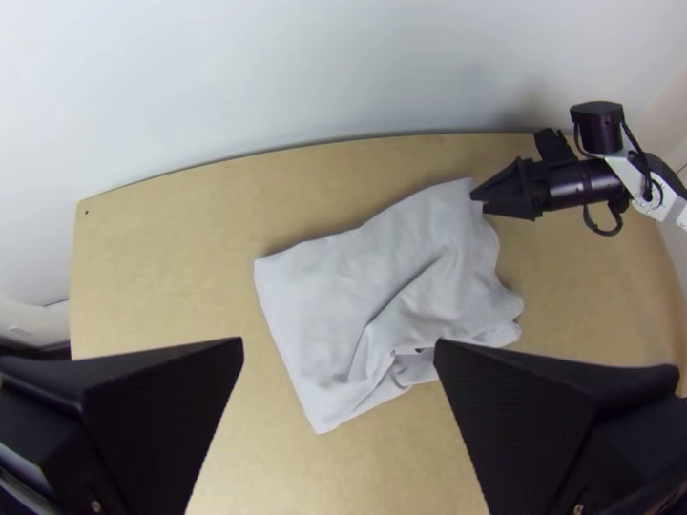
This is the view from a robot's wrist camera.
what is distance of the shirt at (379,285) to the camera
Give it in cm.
36 cm

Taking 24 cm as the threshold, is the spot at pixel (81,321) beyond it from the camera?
yes

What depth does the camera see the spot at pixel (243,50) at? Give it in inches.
12 in

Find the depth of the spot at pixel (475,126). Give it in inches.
23 in

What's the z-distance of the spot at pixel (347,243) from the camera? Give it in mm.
375 mm

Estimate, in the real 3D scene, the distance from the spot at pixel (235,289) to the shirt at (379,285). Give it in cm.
17 cm

